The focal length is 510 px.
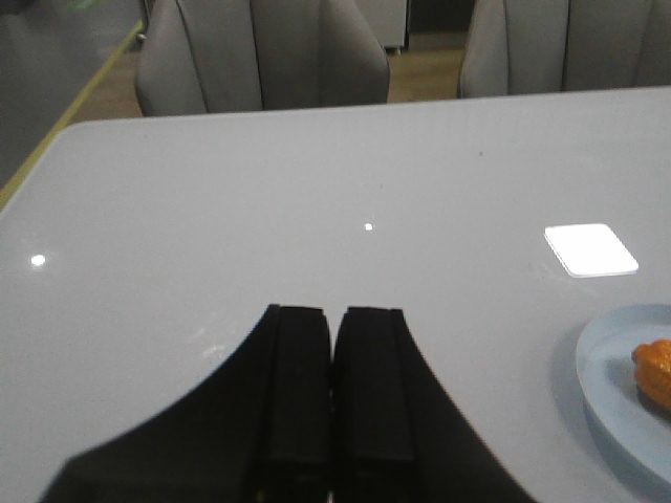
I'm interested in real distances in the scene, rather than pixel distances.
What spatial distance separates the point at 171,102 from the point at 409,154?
19.47 inches

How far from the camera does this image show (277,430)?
0.078m

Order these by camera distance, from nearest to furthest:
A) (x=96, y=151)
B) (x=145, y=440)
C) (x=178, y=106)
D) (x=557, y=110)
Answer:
1. (x=145, y=440)
2. (x=96, y=151)
3. (x=557, y=110)
4. (x=178, y=106)

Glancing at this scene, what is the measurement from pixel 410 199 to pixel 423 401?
0.560 meters

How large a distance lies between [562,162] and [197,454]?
28.24 inches

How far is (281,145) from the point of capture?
756 mm

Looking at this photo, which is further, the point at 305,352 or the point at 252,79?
the point at 252,79

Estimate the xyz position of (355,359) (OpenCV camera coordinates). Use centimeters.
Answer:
(0.4, 2.4, 9.5)

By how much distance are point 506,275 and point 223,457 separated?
1.611 feet

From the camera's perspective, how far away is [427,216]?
60.4 centimetres

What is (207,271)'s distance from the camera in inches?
20.99

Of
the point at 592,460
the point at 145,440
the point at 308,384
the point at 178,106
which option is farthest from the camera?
the point at 178,106

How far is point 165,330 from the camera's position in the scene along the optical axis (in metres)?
0.469

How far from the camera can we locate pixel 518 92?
1024mm

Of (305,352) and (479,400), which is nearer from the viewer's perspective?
(305,352)

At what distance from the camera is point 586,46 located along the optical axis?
39.77 inches

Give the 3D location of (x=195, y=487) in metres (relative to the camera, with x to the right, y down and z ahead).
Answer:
(-0.016, 0.030, 0.061)

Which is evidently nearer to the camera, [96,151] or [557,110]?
[96,151]

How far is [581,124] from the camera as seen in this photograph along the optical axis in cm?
78.5

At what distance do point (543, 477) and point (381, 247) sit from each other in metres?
0.269

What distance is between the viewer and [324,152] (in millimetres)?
736

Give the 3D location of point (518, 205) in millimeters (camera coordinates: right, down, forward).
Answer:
(218, -27, 618)
